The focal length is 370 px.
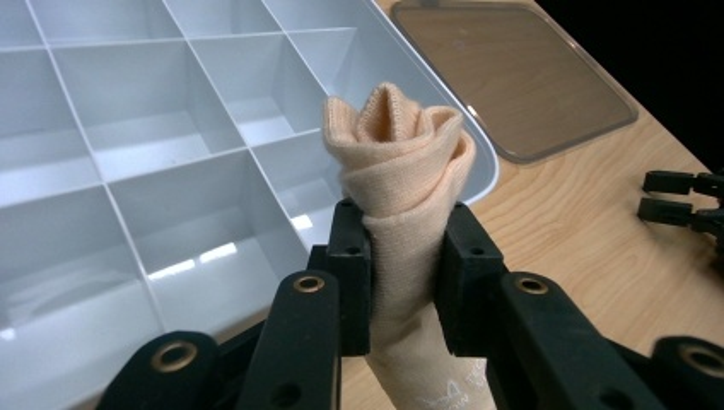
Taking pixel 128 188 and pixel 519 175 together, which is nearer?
pixel 128 188

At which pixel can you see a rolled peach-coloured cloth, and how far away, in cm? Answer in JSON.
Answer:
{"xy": [402, 197], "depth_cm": 8.0}

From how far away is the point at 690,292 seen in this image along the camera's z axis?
0.341m

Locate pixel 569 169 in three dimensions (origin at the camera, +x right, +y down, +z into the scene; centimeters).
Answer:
(21.1, -3.6, 37.5)

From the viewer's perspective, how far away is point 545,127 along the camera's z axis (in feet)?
1.303

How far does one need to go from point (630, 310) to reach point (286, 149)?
11.92 inches

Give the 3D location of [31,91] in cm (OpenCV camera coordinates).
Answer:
(-16.2, -5.6, 18.0)

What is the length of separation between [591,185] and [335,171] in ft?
0.924

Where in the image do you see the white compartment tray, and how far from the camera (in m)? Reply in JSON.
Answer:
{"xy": [127, 128], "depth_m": 0.222}

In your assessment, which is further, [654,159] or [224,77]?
[654,159]

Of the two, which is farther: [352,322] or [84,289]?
[84,289]

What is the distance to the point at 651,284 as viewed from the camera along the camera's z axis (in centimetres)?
32.7

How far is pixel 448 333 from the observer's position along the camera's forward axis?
8.3 cm

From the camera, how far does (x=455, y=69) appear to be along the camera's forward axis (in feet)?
1.289

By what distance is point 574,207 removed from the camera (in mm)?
345

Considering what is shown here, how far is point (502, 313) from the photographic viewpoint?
68 mm

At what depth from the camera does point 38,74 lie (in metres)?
0.175

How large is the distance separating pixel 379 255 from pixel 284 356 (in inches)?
1.47

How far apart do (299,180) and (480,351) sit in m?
0.178
